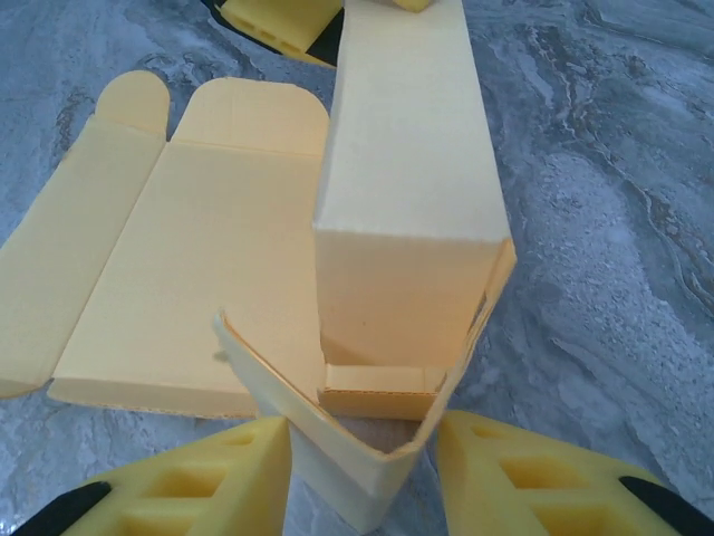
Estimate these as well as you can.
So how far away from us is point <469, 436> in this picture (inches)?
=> roughly 3.1 in
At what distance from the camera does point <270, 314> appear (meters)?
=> roughly 0.180 m
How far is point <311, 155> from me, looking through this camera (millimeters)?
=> roughly 232 mm
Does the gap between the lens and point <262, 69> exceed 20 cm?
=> yes
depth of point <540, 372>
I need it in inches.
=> roughly 6.8 in
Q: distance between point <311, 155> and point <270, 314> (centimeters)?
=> roughly 9.5 cm
